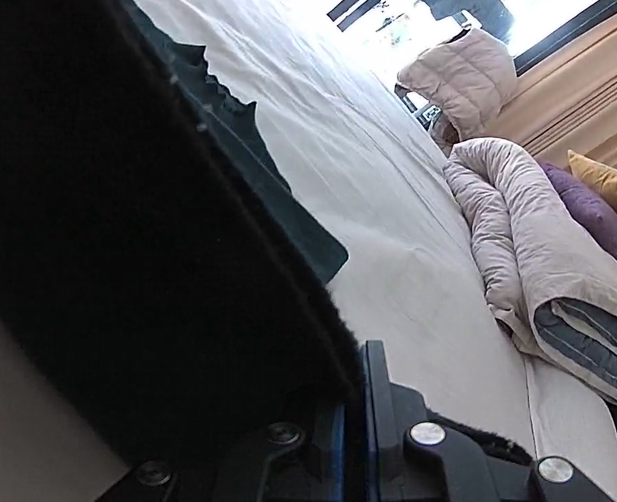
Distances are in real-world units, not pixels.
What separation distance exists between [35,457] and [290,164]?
0.44m

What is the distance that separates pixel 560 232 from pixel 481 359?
1.467 ft

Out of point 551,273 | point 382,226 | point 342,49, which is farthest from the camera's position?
point 342,49

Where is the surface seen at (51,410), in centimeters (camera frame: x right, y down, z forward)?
(-13.9, 8.5, 18.1)

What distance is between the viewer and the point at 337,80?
95.7 centimetres

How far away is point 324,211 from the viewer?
0.53m

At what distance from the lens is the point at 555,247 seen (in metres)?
0.88

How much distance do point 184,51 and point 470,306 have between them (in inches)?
27.22

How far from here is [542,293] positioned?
816mm

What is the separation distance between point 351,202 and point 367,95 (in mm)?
647

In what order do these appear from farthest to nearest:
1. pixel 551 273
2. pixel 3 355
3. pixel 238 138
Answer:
1. pixel 551 273
2. pixel 238 138
3. pixel 3 355

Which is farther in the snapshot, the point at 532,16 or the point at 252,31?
the point at 532,16

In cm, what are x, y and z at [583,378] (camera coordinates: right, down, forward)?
(72.4, 35.1, 90.6)

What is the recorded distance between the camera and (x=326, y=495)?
0.07m

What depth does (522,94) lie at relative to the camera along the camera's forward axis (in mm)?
2111

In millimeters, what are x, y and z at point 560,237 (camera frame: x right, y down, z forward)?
(614, -31, 894)

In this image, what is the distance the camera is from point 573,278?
0.81 m

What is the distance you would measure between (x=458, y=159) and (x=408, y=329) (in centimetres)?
112.7

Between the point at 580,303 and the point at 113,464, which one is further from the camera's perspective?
the point at 580,303

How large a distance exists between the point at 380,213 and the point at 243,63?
32.8 cm

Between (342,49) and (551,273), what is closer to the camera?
(551,273)

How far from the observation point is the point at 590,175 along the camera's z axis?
1181 mm

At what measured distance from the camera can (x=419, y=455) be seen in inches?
2.85
